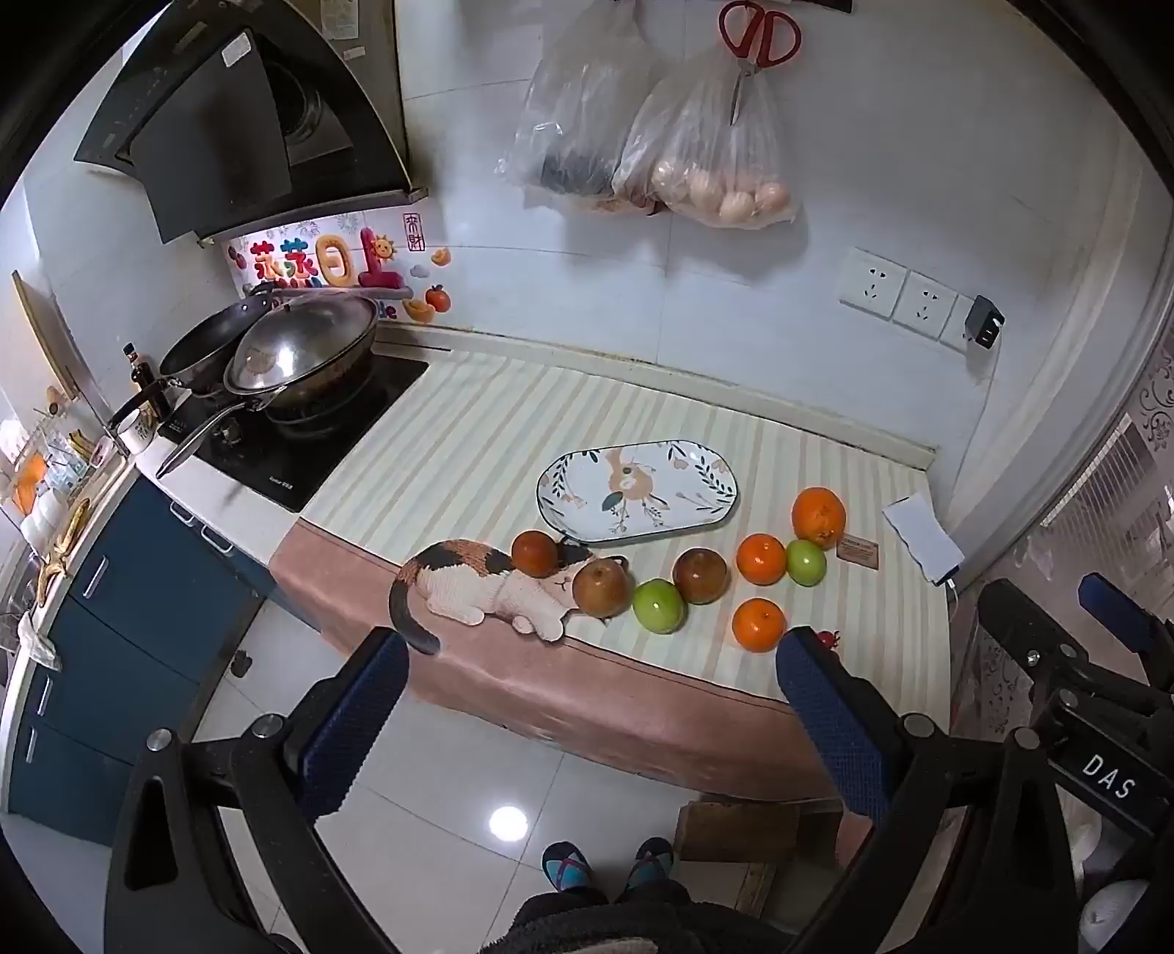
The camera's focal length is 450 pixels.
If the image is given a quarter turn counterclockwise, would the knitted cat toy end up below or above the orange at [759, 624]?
below
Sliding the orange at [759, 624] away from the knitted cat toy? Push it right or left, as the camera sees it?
right
